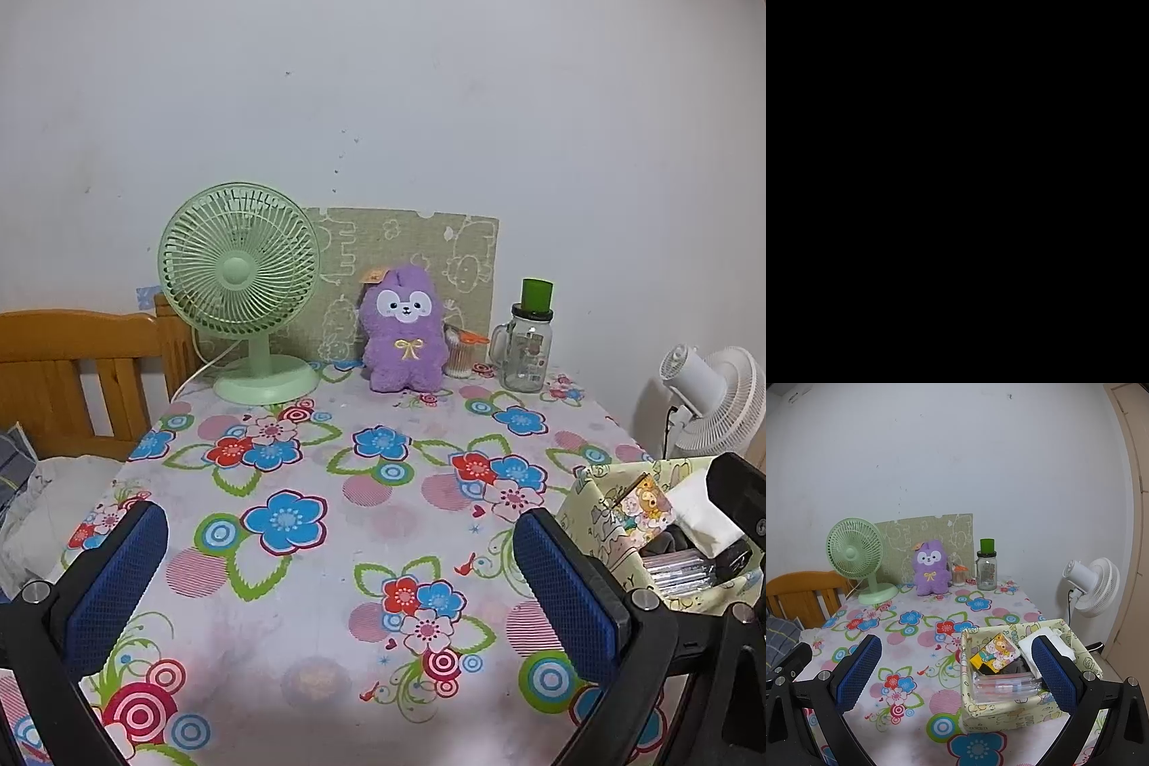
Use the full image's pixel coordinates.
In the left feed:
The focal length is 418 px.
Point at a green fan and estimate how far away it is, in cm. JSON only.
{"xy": [242, 281], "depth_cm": 50.6}
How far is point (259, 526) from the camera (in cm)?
38.5
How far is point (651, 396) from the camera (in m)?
0.83
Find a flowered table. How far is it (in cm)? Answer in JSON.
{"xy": [327, 455], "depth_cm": 50.2}
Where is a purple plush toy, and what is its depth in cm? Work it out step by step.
Location: (404, 332)
Opposite edges: (364, 333), (443, 325)
Apparent size = √((443 - 364)² + (333 - 325)²) = 79 px
Physical size ≈ 13.2 cm
Distance from the camera = focal length × physical size / apparent size = 418 × 13.2 / 79 = 69.8 cm
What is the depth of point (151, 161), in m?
0.64
